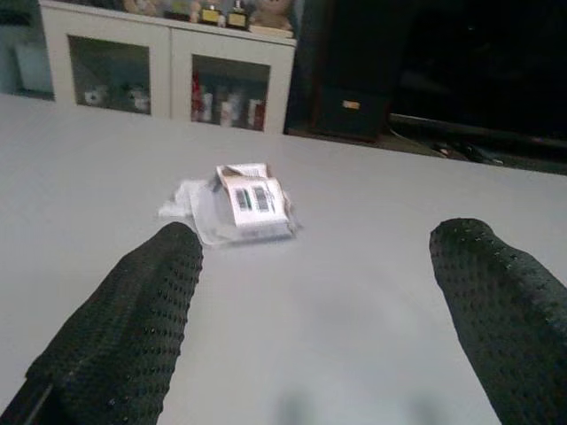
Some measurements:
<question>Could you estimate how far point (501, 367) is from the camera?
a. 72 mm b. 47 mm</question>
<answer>a</answer>
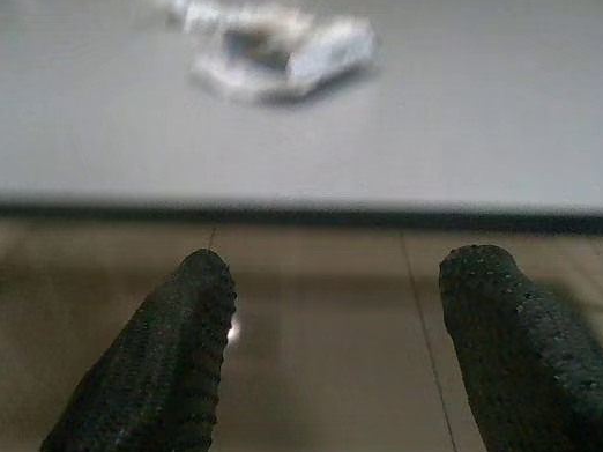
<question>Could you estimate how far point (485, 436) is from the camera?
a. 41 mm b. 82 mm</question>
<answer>b</answer>
